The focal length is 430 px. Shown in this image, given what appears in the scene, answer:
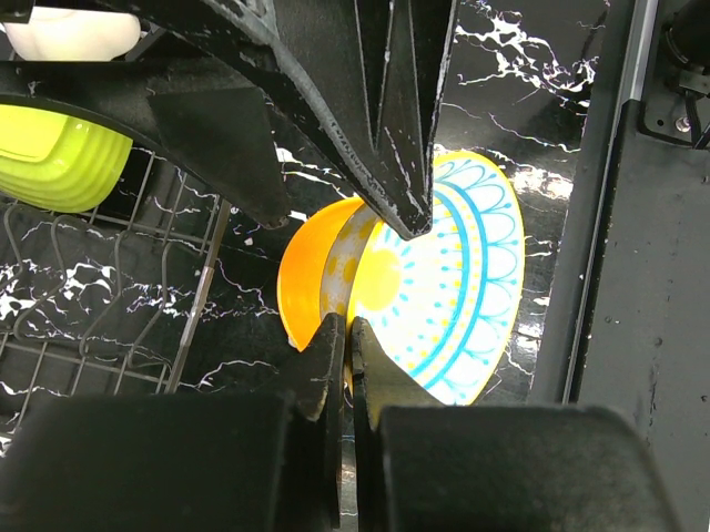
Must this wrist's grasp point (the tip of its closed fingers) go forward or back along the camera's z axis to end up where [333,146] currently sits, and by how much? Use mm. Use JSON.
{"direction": "back", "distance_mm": 35}

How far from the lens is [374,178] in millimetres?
124

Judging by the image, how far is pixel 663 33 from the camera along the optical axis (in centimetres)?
40.0

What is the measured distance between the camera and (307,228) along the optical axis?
28.7cm

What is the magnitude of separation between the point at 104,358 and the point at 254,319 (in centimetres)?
12.1

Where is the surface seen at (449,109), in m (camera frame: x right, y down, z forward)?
(0.084, -0.145, 0.387)

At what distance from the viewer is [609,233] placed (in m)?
0.376

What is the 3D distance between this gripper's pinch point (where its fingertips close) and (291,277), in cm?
14.1

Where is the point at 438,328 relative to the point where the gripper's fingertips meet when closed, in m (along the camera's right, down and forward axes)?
(0.041, 0.009, 0.058)

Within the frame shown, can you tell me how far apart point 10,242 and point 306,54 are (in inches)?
14.50

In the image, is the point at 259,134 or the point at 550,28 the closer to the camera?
the point at 259,134

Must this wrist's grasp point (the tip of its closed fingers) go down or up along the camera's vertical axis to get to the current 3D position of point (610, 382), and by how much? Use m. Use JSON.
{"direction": "down", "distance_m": 0.074}

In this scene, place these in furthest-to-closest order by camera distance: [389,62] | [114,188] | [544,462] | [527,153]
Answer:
[527,153] → [114,188] → [389,62] → [544,462]

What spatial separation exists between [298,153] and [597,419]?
1.197ft

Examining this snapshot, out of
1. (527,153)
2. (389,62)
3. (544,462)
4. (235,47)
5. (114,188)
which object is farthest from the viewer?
(527,153)

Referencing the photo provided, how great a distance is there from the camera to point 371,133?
120 millimetres

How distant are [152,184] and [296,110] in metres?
0.303

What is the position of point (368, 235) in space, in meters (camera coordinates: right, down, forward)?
(0.004, -0.011, 0.144)

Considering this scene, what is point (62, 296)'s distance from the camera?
345 mm

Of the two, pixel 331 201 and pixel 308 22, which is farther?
pixel 331 201

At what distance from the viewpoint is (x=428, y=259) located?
208 mm

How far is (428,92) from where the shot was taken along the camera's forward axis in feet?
0.423

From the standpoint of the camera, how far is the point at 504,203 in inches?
7.51

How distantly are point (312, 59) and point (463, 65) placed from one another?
1.114 ft

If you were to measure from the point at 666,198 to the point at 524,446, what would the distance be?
44.4cm

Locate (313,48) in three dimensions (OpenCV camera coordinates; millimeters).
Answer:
(-10, -53, 103)

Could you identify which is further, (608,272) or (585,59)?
(585,59)
